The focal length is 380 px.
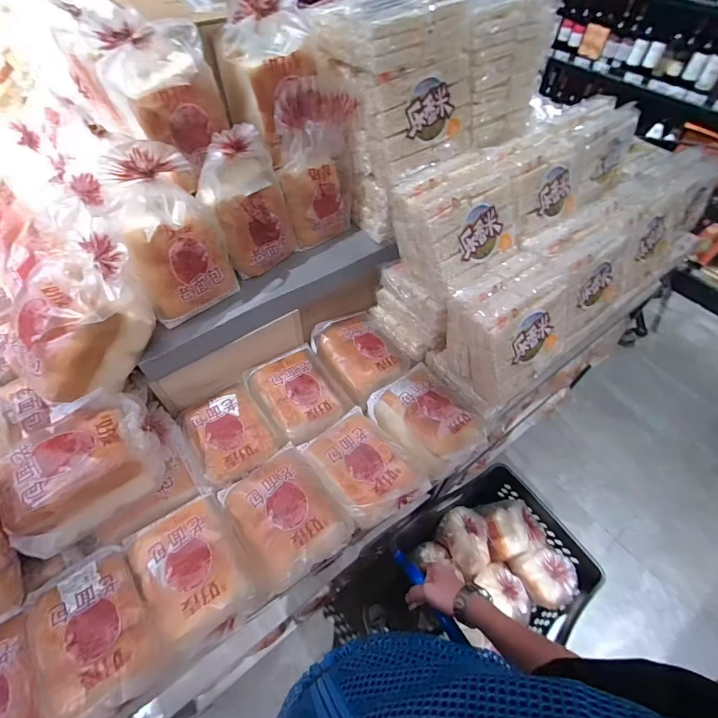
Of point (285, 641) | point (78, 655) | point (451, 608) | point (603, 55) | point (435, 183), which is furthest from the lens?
point (603, 55)

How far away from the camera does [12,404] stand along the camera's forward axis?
0.582 m

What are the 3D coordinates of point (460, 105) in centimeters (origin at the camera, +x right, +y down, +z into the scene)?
(18.5, -46.2, 69.0)

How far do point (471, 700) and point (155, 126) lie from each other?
0.735m

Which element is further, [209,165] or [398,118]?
[398,118]

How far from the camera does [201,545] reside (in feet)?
1.859

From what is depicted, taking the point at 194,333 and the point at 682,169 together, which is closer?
the point at 194,333

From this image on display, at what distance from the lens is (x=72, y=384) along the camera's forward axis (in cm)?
53.5

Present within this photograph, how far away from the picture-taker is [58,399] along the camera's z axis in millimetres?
531

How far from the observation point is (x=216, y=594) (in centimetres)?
51.9

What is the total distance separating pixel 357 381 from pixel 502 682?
551 millimetres

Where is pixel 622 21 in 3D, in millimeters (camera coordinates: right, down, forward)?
(1306, -1675, 1881)

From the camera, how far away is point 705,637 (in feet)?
4.197

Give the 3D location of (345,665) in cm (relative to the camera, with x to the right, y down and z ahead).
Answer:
(-1.4, 32.3, 39.9)

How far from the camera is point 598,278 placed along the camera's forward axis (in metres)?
0.760

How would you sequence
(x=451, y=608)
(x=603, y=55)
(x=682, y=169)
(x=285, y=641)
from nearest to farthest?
(x=451, y=608) < (x=682, y=169) < (x=285, y=641) < (x=603, y=55)

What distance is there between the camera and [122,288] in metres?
0.532

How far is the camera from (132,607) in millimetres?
530

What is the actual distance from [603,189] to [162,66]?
93.2 cm

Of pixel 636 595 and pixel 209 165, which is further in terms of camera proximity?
pixel 636 595

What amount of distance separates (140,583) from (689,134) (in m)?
2.695

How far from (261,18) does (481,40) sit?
37.0 centimetres

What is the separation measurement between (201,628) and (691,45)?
107.61 inches
